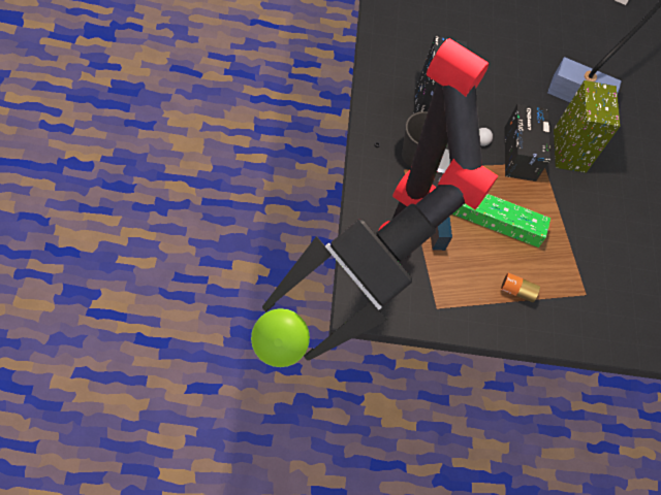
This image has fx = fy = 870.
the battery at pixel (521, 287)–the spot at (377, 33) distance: 2 ft
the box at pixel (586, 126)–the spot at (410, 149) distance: 1 ft
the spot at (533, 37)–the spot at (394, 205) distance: 2 ft
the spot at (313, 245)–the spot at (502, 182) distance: 2 ft
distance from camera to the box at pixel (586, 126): 5 ft
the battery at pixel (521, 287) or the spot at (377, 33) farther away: the spot at (377, 33)
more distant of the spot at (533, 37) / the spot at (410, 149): the spot at (533, 37)
